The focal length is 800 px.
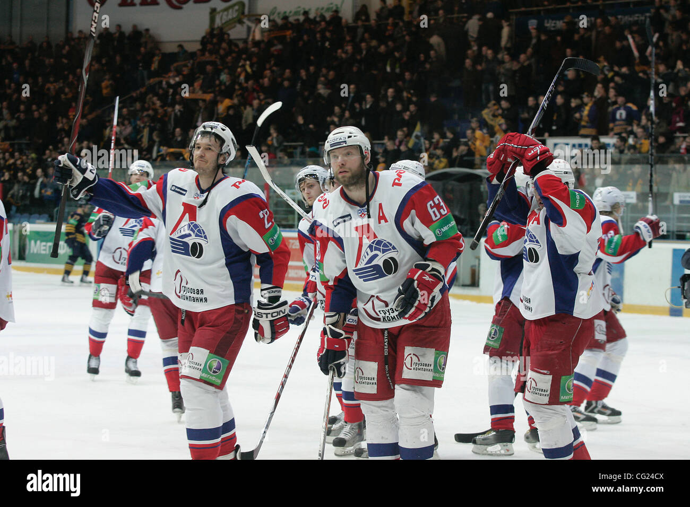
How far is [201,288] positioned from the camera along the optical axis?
3238 millimetres

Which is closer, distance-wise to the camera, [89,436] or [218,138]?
[218,138]

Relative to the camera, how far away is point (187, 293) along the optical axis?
3268mm

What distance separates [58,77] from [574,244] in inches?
704

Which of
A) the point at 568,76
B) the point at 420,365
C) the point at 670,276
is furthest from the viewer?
the point at 568,76

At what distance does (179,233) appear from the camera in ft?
10.7

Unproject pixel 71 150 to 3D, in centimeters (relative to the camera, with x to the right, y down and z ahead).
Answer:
(-118, -44, 343)

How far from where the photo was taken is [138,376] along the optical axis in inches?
226

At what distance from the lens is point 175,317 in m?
4.76

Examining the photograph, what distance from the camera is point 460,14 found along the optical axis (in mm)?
14203

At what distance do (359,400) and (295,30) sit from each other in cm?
1436

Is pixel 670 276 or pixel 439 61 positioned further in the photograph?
pixel 439 61

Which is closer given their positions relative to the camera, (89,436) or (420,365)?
(420,365)

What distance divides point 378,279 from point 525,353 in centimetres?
103

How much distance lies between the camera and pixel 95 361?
19.3 ft

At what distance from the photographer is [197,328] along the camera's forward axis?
3.28 m

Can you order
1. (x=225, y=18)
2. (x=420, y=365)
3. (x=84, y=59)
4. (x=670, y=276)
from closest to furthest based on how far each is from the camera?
(x=420, y=365)
(x=84, y=59)
(x=670, y=276)
(x=225, y=18)

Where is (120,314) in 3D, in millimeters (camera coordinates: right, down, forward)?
(-2697, 736, 9562)

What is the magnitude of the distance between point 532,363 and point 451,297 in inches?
307

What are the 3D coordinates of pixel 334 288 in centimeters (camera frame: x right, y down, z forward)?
(-4, 14, 311)

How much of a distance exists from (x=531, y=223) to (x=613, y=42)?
32.4 ft

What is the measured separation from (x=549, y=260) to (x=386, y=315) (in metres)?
0.79

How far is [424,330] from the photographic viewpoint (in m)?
2.98
